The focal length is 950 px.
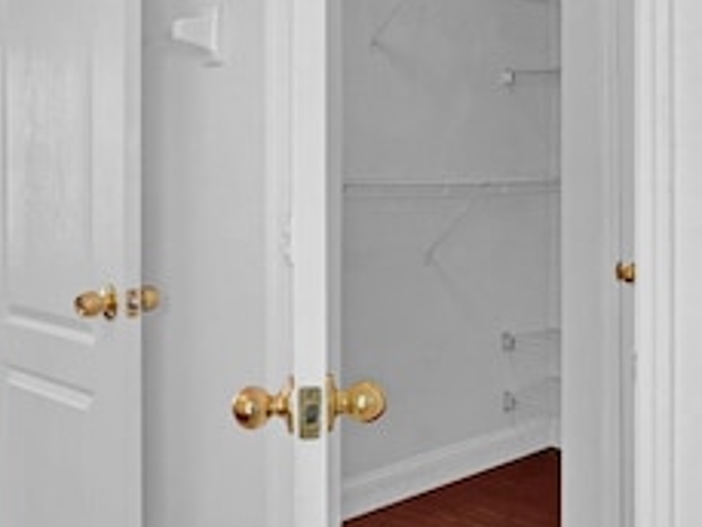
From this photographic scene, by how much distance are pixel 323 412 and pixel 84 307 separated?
1.10 metres

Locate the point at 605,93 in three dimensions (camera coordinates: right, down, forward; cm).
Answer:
(74, -49, 264)

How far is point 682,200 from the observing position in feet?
3.95

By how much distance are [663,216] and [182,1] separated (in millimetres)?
1247

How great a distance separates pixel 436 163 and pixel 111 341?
184cm

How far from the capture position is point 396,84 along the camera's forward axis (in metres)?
3.48

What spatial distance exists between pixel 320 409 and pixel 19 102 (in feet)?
5.23

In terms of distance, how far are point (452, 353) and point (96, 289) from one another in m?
1.87

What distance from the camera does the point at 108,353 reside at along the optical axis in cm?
206

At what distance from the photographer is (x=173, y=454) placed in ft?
7.23

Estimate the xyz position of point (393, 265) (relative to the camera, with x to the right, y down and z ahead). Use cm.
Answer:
(17, 0, 352)

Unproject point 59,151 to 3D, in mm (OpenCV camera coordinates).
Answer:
(-623, -256, 2225)

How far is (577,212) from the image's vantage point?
8.96ft

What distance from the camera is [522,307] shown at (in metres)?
3.97

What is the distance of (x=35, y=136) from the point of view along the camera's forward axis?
2.33m

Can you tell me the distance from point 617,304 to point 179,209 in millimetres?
1276

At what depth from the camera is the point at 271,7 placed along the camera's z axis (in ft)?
5.93

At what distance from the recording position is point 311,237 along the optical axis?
1.08 metres
